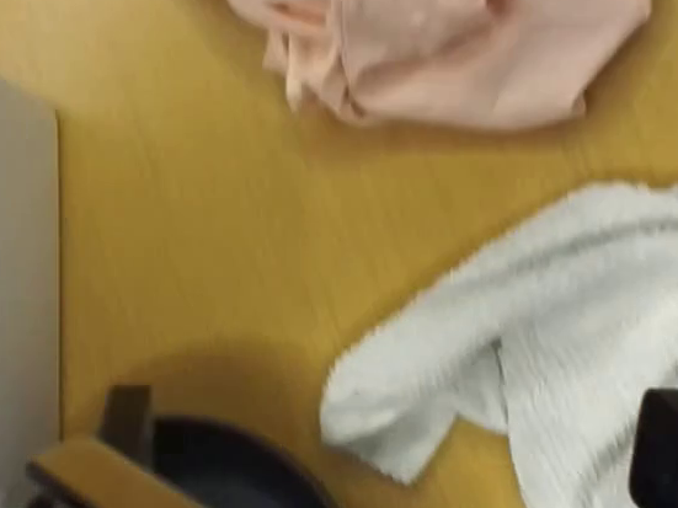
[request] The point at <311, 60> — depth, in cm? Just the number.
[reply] 42.4
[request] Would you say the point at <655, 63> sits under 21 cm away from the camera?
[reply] no
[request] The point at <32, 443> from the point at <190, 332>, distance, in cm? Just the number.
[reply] 10.0
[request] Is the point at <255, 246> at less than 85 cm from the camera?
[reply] yes
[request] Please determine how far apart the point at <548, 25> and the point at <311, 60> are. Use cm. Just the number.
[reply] 10.4
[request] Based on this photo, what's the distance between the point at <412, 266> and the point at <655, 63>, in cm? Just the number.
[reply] 13.8
